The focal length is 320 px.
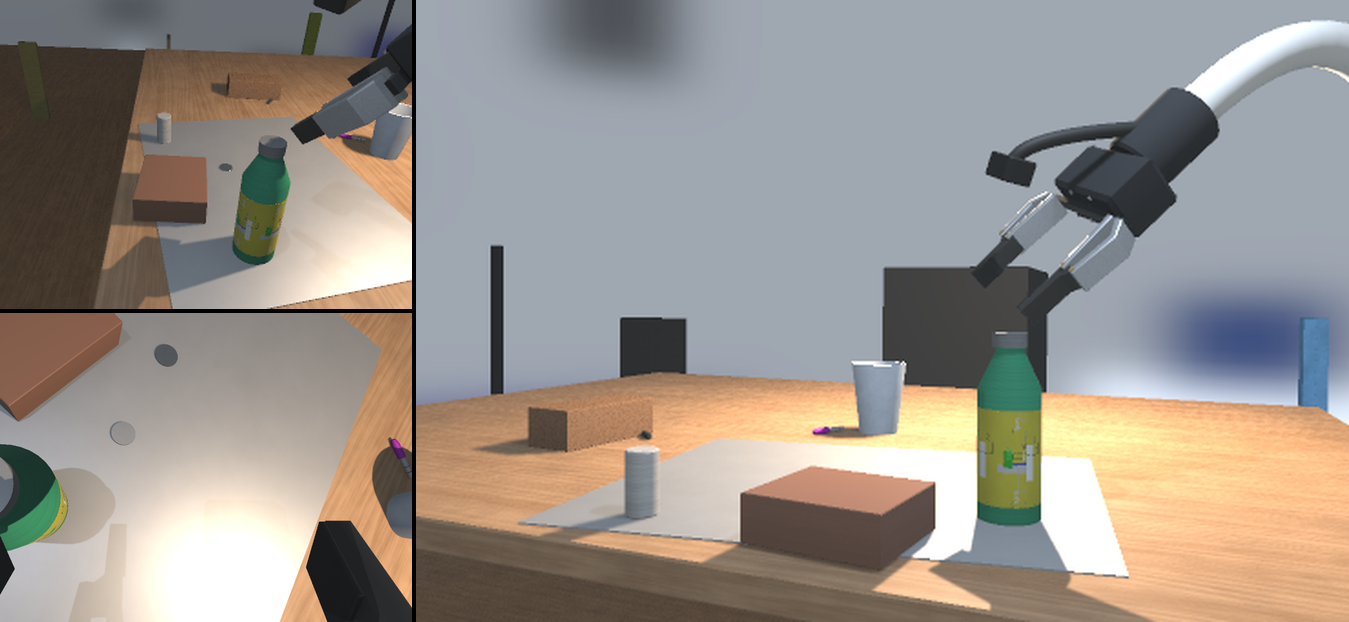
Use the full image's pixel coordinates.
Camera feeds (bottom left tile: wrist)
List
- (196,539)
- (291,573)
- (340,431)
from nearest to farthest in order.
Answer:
(196,539), (291,573), (340,431)

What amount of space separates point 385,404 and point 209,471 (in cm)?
27.7

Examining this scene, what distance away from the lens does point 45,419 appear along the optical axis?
0.909 feet

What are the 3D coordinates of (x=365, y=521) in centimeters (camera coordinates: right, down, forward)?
(19.1, 6.5, 39.1)

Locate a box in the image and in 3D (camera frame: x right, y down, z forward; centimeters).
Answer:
(23,350), at (-14.4, -9.2, 24.3)

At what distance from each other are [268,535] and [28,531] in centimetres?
24.5

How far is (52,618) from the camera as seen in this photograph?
0.831 feet

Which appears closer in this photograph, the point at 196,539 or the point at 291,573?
the point at 196,539

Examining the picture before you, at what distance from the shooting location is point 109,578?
27.4 cm

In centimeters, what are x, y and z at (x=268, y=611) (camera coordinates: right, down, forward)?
(6.3, 14.6, 32.4)

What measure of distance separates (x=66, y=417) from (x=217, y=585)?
213 mm

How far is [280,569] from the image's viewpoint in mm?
337

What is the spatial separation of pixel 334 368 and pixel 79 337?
0.311m

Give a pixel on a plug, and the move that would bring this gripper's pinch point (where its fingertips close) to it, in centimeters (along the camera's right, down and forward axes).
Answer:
(401, 457), offset (26.7, -3.9, 31.7)

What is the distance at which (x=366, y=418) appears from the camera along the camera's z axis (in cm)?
42.1

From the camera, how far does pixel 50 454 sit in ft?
0.898

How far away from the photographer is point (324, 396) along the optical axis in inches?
15.75

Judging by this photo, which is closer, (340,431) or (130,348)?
(130,348)

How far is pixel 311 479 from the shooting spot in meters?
0.372

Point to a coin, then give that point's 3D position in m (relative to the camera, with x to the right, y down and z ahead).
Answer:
(166, 355), at (-0.042, -0.117, 0.329)
